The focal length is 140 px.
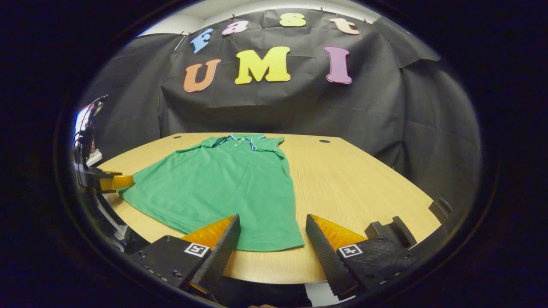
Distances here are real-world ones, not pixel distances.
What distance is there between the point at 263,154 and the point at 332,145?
32.8cm

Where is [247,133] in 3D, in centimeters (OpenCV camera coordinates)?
(-16.0, -16.4, 77.7)

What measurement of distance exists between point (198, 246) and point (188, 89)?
111.4 centimetres

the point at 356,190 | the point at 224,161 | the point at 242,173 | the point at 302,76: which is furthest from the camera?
the point at 302,76

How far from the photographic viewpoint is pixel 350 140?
2.394ft

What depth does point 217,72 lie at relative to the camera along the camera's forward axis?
700 mm

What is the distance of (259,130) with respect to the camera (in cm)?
84.1

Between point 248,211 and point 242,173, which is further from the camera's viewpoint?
point 242,173

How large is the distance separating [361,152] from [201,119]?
39.07 inches

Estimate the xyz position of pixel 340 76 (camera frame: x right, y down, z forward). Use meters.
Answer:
(0.374, -0.530, 0.586)

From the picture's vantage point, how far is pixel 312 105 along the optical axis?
2.380 feet

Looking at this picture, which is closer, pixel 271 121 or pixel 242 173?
pixel 242 173

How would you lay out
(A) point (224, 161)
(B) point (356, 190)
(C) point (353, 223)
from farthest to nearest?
(A) point (224, 161)
(B) point (356, 190)
(C) point (353, 223)

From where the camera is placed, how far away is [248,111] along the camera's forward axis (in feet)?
2.561

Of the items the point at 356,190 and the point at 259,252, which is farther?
the point at 356,190

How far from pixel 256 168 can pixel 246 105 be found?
0.582 metres

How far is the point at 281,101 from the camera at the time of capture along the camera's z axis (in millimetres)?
732

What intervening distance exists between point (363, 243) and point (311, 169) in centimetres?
29.5

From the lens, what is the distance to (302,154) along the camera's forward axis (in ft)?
1.524

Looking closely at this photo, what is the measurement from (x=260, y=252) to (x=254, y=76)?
2.968ft

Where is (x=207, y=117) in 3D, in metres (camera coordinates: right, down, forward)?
(-0.466, -0.314, 0.824)

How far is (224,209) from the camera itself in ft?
0.675

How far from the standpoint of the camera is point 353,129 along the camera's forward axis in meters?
0.703
